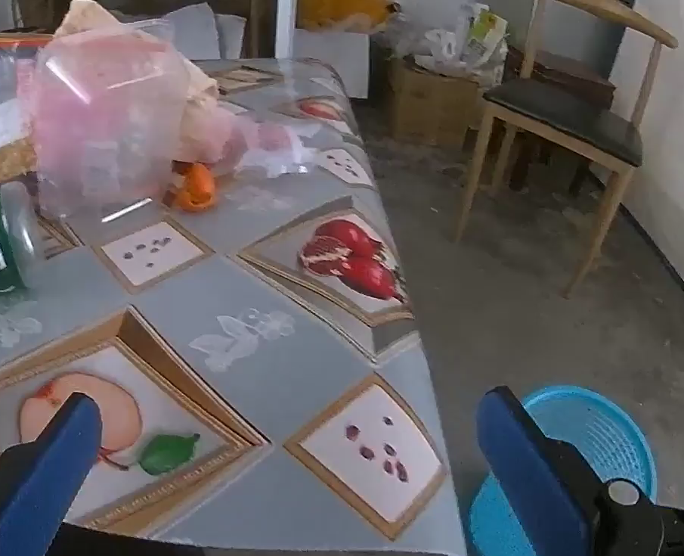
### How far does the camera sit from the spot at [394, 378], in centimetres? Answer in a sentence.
In camera coordinates, the spot at [394, 378] has a depth of 24.6 cm.

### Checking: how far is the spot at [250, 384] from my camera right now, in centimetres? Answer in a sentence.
From the lens, the spot at [250, 384] is about 23.0 cm away.

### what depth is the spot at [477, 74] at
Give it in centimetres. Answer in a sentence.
The spot at [477, 74] sits 156.7 cm from the camera.

